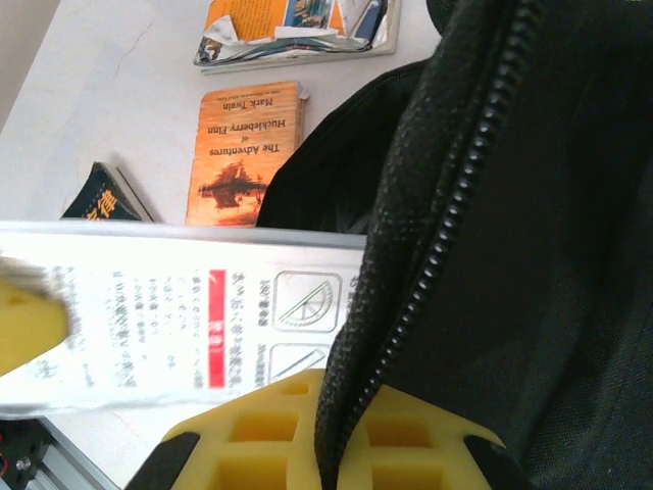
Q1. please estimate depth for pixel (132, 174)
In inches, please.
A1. About 18.3 inches.

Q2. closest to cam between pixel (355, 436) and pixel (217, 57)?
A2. Pixel (355, 436).

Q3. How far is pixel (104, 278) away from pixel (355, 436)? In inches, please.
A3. About 4.3 inches.

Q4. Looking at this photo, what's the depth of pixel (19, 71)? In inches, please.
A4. About 23.6 inches.

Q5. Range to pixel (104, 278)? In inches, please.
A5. About 5.3 inches.

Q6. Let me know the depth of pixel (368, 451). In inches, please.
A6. About 2.3 inches.

